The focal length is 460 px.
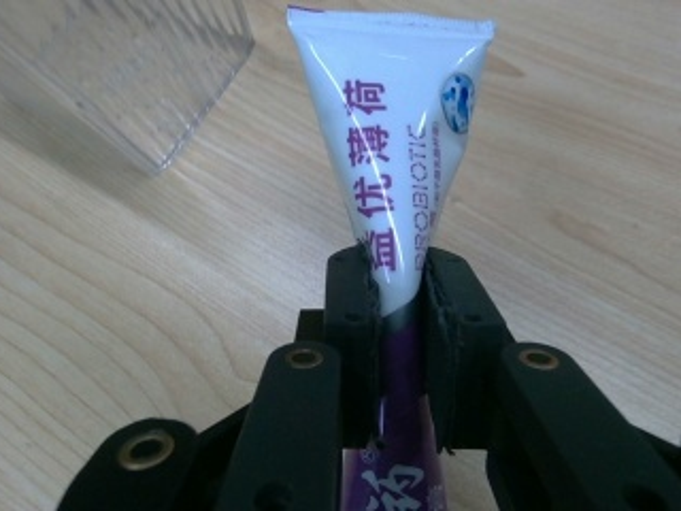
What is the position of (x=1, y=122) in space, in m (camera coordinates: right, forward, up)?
(-0.160, 0.221, 0.063)

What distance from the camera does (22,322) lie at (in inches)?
7.33

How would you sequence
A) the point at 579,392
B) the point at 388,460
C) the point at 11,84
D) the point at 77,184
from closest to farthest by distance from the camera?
1. the point at 579,392
2. the point at 388,460
3. the point at 11,84
4. the point at 77,184

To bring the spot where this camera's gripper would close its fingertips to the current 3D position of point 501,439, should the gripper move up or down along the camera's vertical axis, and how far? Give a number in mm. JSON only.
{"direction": "down", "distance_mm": 23}

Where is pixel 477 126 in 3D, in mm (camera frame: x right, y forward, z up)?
(55, 184, 52)

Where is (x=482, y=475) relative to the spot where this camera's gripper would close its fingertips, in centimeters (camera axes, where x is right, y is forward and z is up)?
(3.4, 3.5, -6.4)

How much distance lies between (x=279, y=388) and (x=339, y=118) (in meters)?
0.045

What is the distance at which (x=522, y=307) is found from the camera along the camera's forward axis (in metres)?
0.161

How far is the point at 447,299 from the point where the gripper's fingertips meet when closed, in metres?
0.031

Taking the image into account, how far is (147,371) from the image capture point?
0.173 metres

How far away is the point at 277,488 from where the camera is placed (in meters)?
0.048

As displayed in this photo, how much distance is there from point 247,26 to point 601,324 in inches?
7.26

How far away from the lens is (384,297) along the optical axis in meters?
0.087

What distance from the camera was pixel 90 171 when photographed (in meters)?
0.204

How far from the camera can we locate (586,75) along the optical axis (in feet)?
0.606

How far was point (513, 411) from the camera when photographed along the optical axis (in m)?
0.064

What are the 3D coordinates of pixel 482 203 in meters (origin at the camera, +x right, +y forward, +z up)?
(0.054, 0.174, 0.020)

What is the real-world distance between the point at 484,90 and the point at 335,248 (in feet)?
0.296

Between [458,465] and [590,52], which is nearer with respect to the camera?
[458,465]

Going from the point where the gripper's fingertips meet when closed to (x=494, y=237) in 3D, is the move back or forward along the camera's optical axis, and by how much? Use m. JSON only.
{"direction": "forward", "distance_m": 0.058}

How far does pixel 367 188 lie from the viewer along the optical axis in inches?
3.20

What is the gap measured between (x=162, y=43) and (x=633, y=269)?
0.603 ft

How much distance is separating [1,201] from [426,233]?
20.9cm

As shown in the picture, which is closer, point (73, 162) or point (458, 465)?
point (458, 465)

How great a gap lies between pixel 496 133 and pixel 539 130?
16 mm

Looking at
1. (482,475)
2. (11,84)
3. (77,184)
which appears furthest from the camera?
(77,184)

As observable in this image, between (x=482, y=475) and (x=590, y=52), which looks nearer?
(x=482, y=475)
